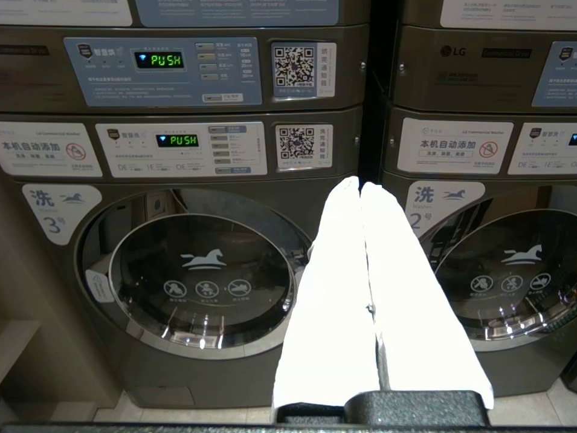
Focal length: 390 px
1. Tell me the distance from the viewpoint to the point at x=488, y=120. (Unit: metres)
Close to 0.659 m.
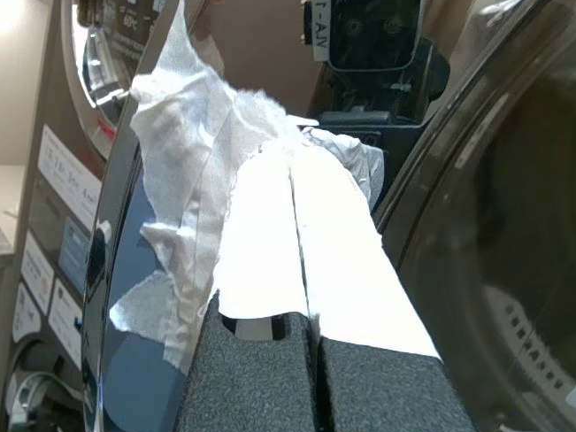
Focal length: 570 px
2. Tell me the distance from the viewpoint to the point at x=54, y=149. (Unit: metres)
Close to 1.036 m.
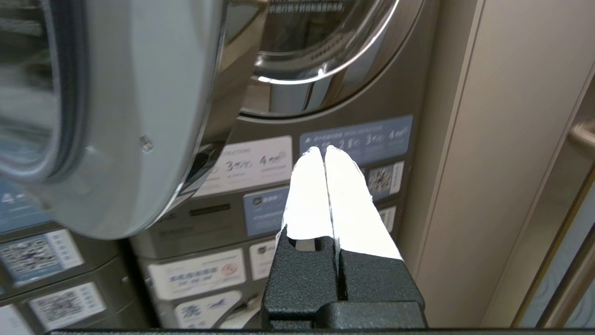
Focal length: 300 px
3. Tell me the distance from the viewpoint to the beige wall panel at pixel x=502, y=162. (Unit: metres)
Close to 0.794 m.
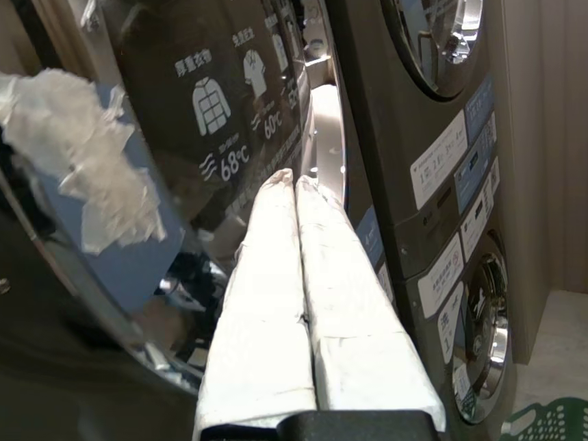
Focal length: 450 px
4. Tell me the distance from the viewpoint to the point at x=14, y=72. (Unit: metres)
Close to 0.148 m.
